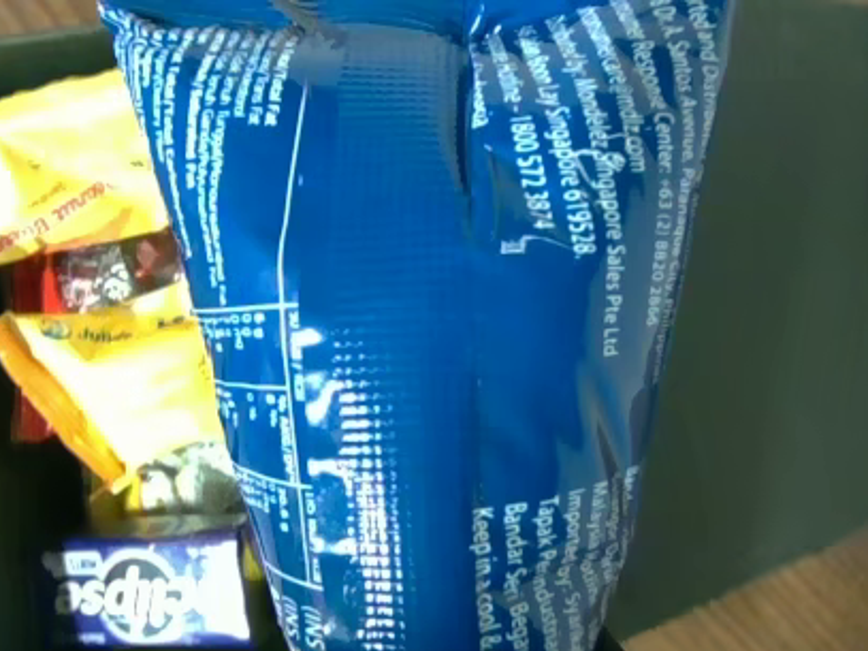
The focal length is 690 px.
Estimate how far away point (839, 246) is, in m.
0.282
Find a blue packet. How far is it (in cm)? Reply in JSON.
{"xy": [427, 156], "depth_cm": 5.4}
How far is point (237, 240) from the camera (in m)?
0.056
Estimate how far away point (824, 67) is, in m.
0.278
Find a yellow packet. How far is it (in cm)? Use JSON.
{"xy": [39, 178], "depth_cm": 20.0}
